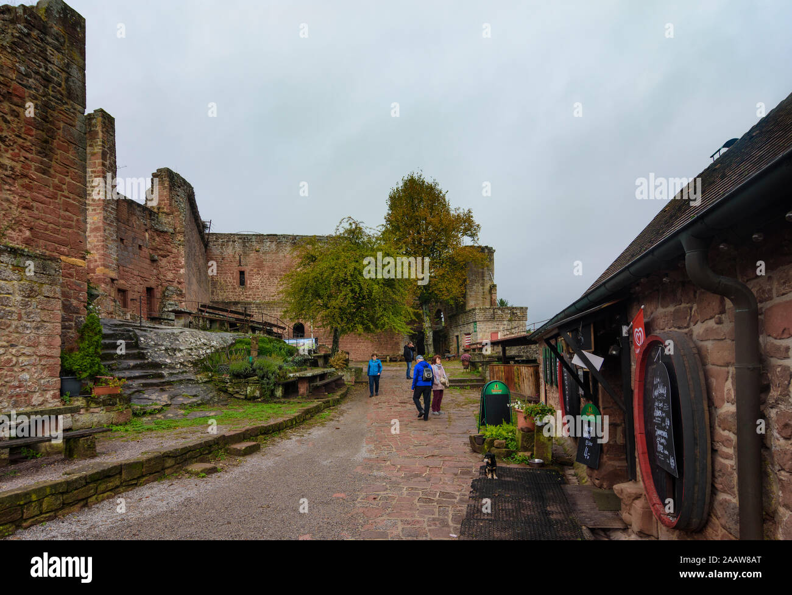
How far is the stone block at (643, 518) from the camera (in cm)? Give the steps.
Opposite edges: (644, 494), (647, 535)
True span ≈ 33.2 cm
Span in the image = √((647 − 644)² + (535 − 494)²) = 41 px
Focal length ≈ 430 px
Depth = focal length × true span / span in the image = 430 × 33.2 / 41 = 348.2 cm
